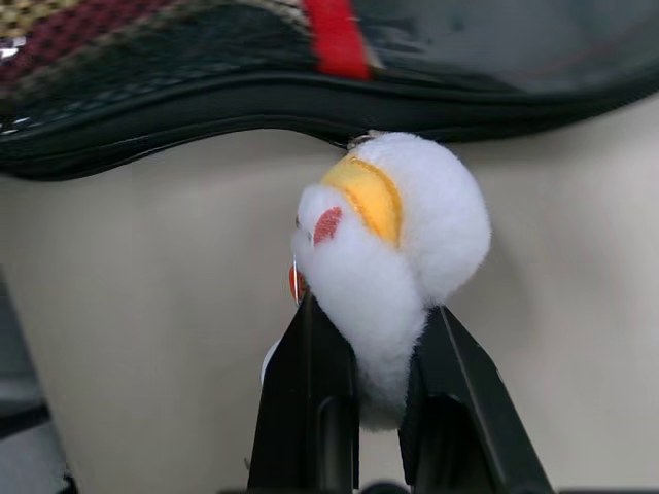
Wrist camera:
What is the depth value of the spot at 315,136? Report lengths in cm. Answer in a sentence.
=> The range from the camera to the spot at 315,136 is 12 cm.
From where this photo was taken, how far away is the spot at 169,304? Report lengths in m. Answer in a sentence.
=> In this image, the depth of the spot at 169,304 is roughly 0.13 m.
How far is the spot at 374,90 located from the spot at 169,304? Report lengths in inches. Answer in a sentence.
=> The actual distance between the spot at 374,90 and the spot at 169,304 is close to 3 in.
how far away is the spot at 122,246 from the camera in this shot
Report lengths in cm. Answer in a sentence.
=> The estimated depth of the spot at 122,246 from the camera is 13 cm.
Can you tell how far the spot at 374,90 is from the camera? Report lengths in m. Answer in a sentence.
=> The camera is separated from the spot at 374,90 by 0.11 m.
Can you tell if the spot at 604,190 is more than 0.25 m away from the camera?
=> No.
